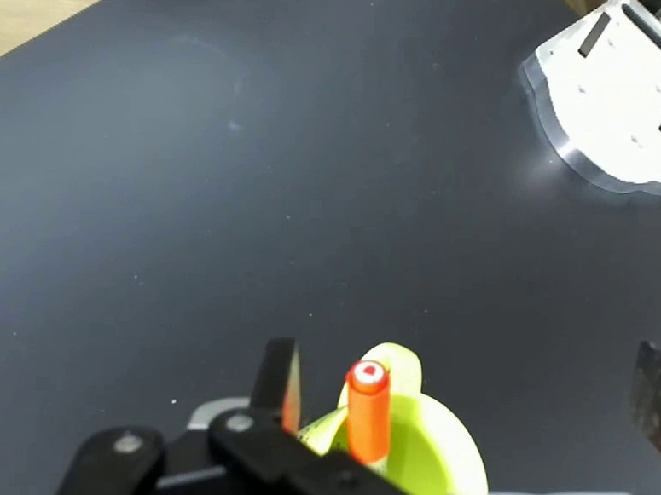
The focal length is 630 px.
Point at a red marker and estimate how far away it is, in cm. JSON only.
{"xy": [368, 417], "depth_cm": 25.7}
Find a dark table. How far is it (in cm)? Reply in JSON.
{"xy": [401, 212], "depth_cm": 46.1}
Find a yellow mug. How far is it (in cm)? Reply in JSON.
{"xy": [459, 446], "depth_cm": 29.4}
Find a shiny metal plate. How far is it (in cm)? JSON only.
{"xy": [615, 94], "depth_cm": 61.4}
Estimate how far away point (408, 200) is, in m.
0.469
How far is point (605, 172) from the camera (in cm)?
56.1
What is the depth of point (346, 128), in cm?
46.9
